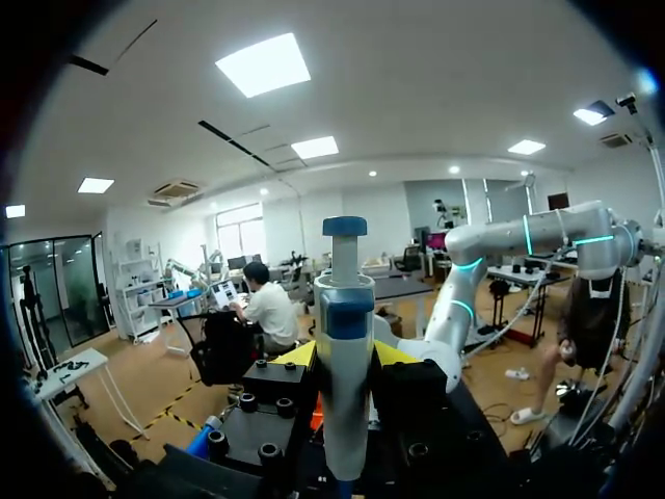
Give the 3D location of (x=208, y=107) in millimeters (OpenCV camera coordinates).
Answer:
(-1230, -1394, 1371)

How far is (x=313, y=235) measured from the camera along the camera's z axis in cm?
528.8

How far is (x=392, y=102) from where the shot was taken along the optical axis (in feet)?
6.076

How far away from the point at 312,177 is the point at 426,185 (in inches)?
115.23

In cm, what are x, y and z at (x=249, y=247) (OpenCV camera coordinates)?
(-243.2, -31.4, 541.8)

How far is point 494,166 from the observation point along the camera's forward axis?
3.680 metres

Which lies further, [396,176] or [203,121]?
[396,176]

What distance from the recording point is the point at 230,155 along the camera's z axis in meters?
2.529

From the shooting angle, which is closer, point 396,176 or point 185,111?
point 185,111

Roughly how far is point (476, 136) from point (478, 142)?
11.83 inches

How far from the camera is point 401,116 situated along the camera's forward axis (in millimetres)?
2164

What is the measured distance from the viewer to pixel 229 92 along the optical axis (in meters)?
1.272

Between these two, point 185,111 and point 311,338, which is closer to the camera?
point 185,111

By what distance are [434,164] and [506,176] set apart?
2.659 m

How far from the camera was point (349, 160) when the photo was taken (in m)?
3.541

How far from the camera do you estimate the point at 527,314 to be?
2.277 m

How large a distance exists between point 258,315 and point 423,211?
4.702m
